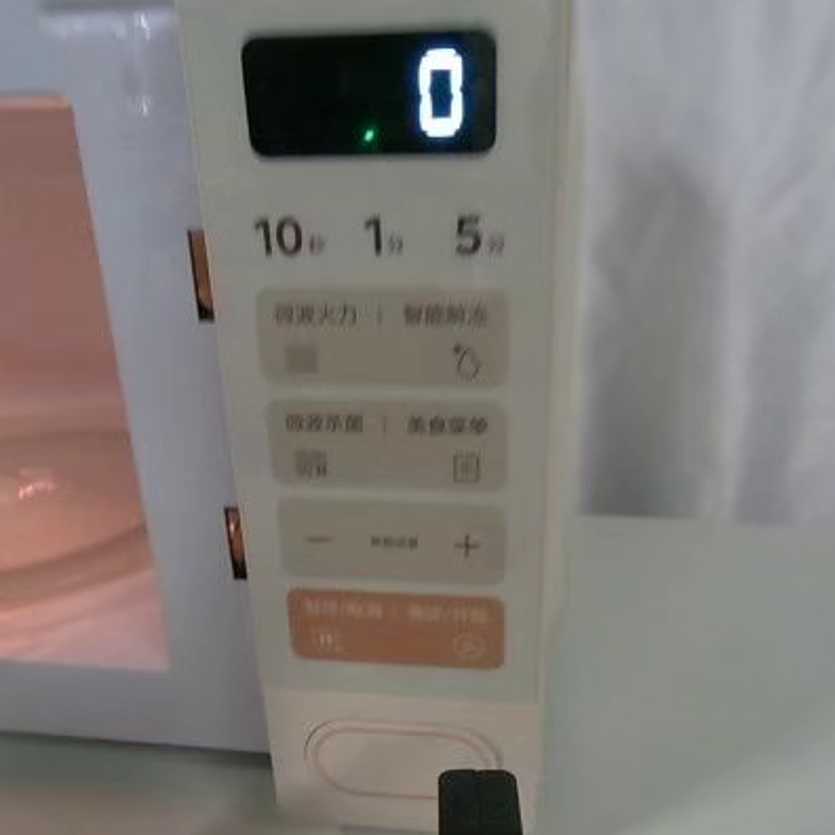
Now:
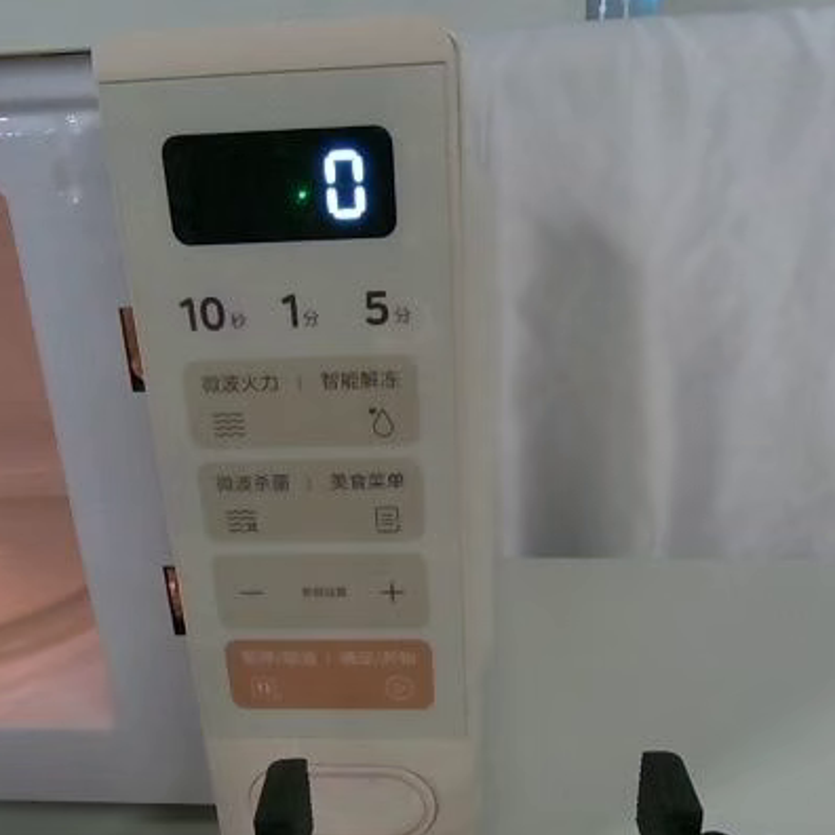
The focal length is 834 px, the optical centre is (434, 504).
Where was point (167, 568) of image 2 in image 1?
[229, 509]
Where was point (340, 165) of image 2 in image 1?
[437, 74]
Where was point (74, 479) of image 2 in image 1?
[137, 412]
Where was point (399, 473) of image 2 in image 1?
[482, 418]
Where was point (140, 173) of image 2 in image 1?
[217, 78]
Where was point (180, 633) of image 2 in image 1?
[240, 577]
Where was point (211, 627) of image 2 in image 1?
[274, 573]
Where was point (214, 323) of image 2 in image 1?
[290, 247]
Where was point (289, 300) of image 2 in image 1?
[373, 223]
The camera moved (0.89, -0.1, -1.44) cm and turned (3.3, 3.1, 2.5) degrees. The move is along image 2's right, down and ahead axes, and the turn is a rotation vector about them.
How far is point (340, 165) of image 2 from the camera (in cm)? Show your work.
Same point in image 1: (437, 74)
Lens distortion: small
Without the rotation = (437, 74) rotated by (-3.3, -3.1, -2.5) degrees = (375, 134)
Shift in x = 375 - 340 = 35 px
Pixels from centre = 375 - 434 = -59 px
Depth = (focal length * move right - pixels from centre * move ahead) / shift = (834 * 0.89 - (-59) * (-1.44)) / 35 = (742.26 - 84.96) / 35 = 657.3 / 35 = 18.8 cm
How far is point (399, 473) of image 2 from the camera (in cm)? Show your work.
Same point in image 1: (482, 418)
Lens distortion: small
Without the rotation = (482, 418) rotated by (-3.3, -3.1, -2.5) degrees = (434, 465)
Shift in x = 434 - 399 = 35 px
Pixels from centre = 434 - 434 = 0 px
Depth = (focal length * move right - pixels from centre * move ahead) / shift = (834 * 0.89 - 0 * (-1.44)) / 35 = (742.26 - 0) / 35 = 742.26 / 35 = 21.2 cm
